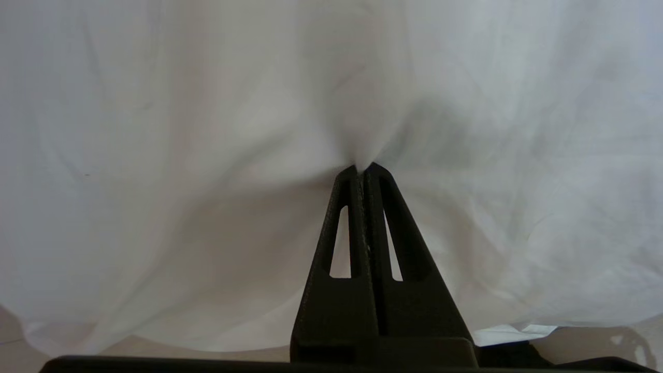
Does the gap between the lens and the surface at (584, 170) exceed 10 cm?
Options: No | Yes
Yes
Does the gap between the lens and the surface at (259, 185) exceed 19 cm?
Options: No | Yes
No
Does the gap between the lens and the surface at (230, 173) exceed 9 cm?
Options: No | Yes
Yes
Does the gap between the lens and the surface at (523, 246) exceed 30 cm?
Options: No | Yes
No
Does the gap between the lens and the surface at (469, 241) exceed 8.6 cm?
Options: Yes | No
Yes
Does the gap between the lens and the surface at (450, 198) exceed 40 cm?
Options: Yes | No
No
